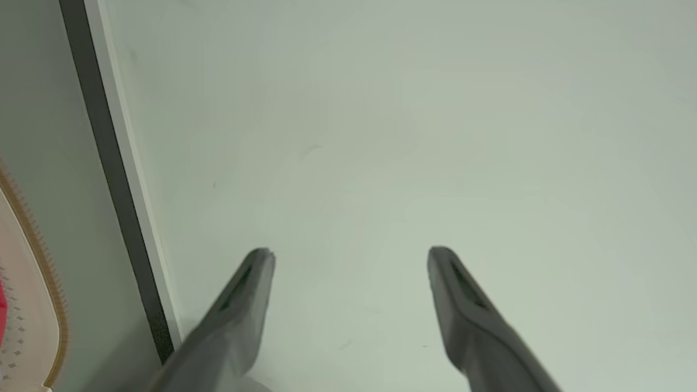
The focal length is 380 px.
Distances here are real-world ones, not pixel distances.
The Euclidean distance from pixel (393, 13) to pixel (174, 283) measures 642 mm.
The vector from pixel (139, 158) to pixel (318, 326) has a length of 468 mm.
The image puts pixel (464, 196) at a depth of 632 mm.
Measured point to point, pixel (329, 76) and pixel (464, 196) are 288 mm apart.
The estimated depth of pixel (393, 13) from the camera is 536 mm.
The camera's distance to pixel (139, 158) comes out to 655 mm.
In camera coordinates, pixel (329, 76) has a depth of 575 mm.
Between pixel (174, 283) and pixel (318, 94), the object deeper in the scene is pixel (174, 283).
